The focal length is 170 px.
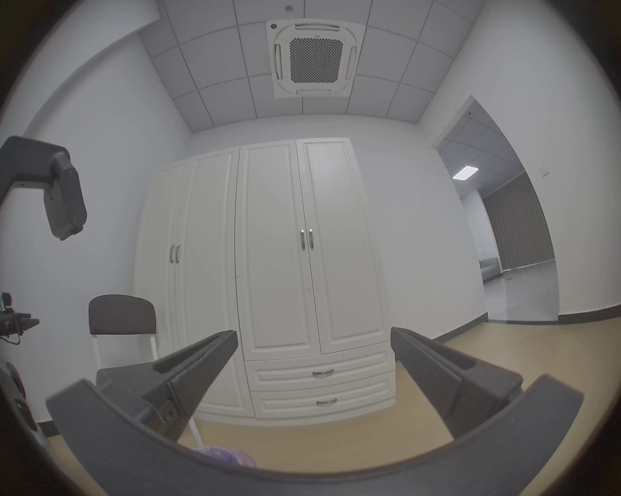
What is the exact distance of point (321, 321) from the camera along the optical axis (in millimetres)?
803

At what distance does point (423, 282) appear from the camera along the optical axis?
1.403 meters

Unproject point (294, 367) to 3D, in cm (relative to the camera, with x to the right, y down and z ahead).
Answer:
(-7.9, 60.5, 73.6)

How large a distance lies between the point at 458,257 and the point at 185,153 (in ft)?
11.717

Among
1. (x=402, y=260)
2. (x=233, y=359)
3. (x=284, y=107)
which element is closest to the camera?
(x=233, y=359)

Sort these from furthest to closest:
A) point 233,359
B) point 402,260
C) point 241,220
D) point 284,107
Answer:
point 284,107
point 402,260
point 241,220
point 233,359

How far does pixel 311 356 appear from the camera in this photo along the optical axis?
2.477 ft

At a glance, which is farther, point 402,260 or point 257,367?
point 402,260

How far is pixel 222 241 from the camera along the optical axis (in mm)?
875

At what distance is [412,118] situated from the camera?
196.1 cm

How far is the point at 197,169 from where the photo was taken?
3.233ft

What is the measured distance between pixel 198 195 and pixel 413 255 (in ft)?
6.088

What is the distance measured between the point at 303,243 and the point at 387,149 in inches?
71.31

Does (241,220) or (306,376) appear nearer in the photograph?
(306,376)

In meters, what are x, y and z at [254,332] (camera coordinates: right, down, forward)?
(-0.283, 0.425, 0.773)

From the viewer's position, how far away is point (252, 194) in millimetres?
948

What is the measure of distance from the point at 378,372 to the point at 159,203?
1752 mm

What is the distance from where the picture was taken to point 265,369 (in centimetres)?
72.7

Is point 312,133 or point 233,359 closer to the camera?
point 233,359

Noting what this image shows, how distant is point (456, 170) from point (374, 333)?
4686 millimetres

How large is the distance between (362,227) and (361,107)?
2.089m

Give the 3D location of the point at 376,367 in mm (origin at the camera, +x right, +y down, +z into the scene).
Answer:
(355, 637, 745)

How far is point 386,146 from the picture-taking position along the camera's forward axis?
180.6 cm
